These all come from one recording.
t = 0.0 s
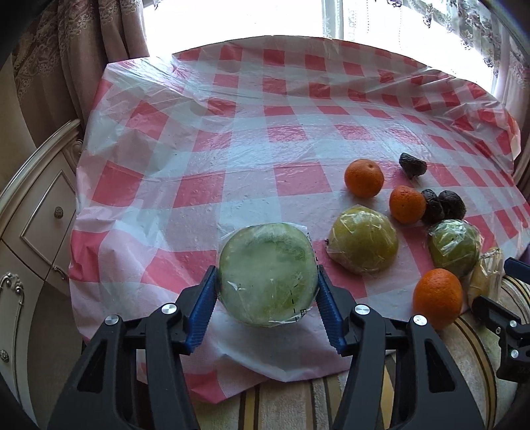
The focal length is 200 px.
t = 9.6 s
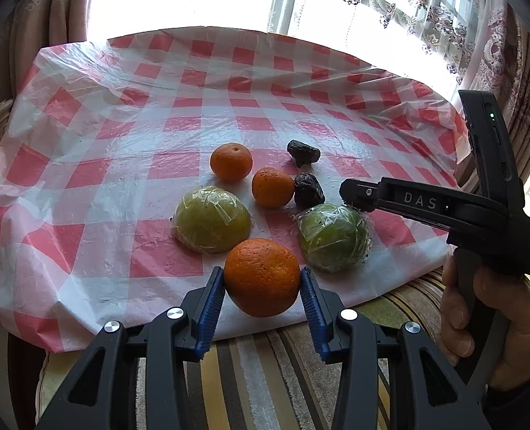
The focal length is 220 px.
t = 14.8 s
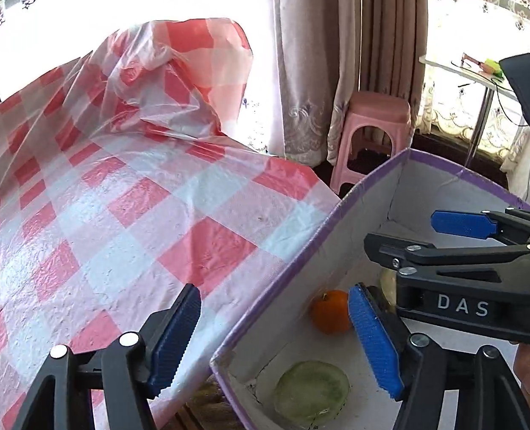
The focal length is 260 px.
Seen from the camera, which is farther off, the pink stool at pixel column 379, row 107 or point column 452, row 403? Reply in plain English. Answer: Of the two, the pink stool at pixel column 379, row 107 and point column 452, row 403, the farther is the pink stool at pixel column 379, row 107.
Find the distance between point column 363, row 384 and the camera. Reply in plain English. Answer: Point column 363, row 384 lies at roughly 192 millimetres from the camera.
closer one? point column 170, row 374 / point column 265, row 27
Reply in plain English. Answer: Looking at point column 170, row 374 and point column 265, row 27, what sits nearer the lens is point column 170, row 374.
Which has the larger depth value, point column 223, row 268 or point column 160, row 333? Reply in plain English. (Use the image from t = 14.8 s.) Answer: Comparing point column 223, row 268 with point column 160, row 333, the object at greater depth is point column 223, row 268.
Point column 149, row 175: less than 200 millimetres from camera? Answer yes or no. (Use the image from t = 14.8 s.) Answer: No.
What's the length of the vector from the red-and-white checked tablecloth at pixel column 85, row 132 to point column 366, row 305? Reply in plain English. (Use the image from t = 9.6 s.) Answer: The estimated distance from point column 366, row 305 to the red-and-white checked tablecloth at pixel column 85, row 132 is 417 millimetres.
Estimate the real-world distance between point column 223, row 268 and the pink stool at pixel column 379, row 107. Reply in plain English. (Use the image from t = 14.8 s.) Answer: As the crow flies, point column 223, row 268 to the pink stool at pixel column 379, row 107 is 1023 millimetres.
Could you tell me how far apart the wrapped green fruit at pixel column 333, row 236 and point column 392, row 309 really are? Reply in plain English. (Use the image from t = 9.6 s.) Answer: The distance separating the wrapped green fruit at pixel column 333, row 236 and point column 392, row 309 is roughly 81 millimetres.
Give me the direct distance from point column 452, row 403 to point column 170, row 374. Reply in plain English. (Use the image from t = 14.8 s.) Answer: The Euclidean distance from point column 452, row 403 to point column 170, row 374 measures 265 millimetres.
